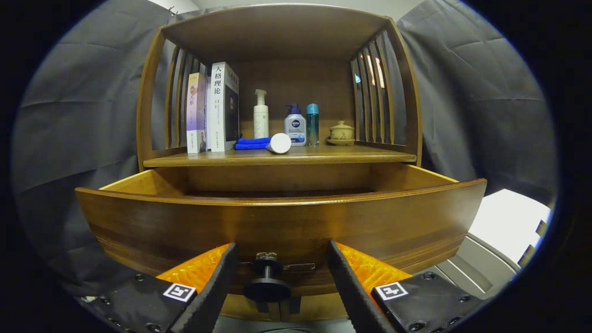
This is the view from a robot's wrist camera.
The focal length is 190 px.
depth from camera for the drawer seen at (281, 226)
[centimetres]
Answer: 13.5 centimetres
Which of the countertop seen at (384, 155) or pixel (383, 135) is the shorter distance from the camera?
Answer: the countertop seen at (384, 155)
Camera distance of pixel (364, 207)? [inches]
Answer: 5.4 inches
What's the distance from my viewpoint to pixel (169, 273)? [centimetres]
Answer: 7.4 centimetres
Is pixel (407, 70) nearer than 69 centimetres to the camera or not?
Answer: yes
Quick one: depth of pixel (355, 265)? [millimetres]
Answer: 101 millimetres
